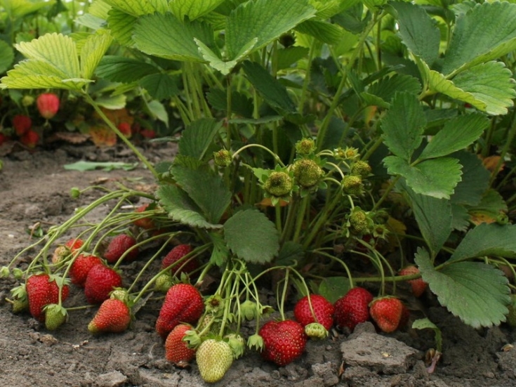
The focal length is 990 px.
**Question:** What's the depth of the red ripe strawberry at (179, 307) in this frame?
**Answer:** Somewhere near 65.8 centimeters.

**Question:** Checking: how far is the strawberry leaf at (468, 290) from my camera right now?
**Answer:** Somewhere near 64.1 centimeters.

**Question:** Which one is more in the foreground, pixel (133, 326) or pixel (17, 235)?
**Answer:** Pixel (133, 326) is nearer the lens.

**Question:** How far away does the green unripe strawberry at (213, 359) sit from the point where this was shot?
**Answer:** 61.0 centimeters or so.

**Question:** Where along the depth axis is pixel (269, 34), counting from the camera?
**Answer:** Maybe 62.7 centimeters.

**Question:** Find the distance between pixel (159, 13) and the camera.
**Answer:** Depth: 64.3 centimeters.

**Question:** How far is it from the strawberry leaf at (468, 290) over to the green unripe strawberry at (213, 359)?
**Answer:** ~17.1 centimeters

